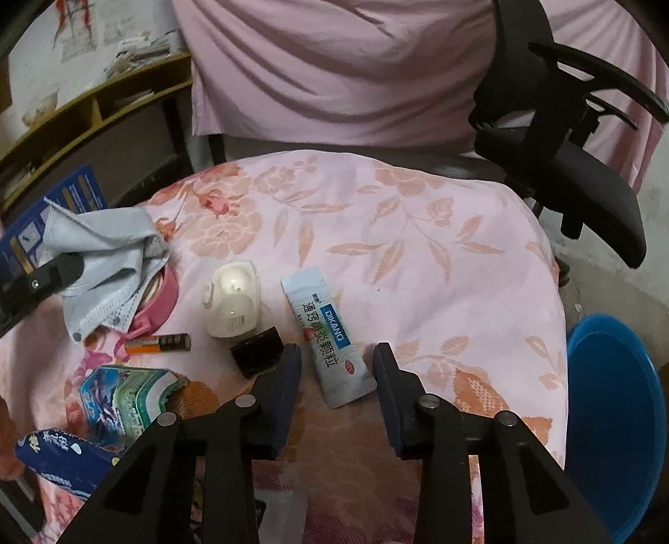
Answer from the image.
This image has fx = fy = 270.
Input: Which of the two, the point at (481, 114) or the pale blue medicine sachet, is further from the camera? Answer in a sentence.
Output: Between the point at (481, 114) and the pale blue medicine sachet, the one lying at greater depth is the point at (481, 114).
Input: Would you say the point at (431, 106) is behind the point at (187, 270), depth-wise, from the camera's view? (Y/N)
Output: Y
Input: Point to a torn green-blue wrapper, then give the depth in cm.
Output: (125, 396), 8 centimetres
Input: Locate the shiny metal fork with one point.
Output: I don't see a shiny metal fork.
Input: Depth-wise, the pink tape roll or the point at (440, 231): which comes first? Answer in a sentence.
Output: Comparing how far the pink tape roll and the point at (440, 231) are from the camera, the nearer is the pink tape roll.
